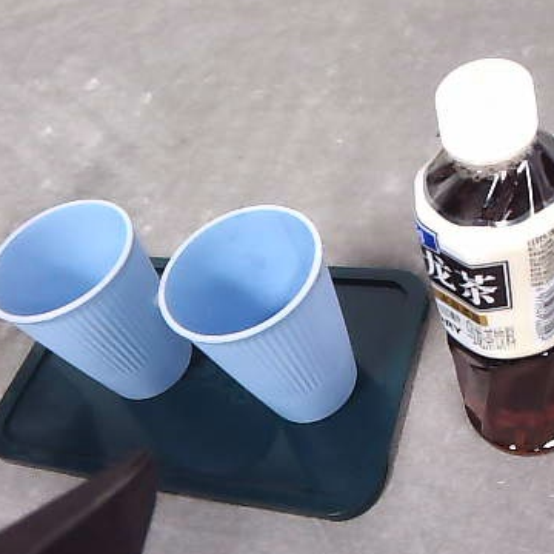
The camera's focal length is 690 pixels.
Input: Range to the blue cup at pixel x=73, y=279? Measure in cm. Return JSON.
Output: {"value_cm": 40.5}
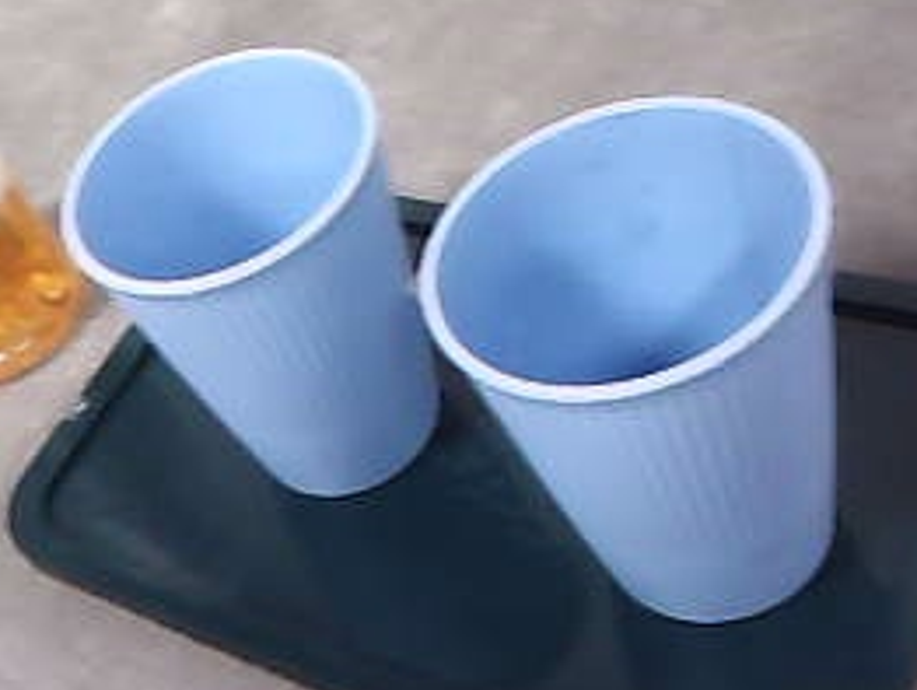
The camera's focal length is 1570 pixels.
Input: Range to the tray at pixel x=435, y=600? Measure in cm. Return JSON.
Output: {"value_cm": 41.6}
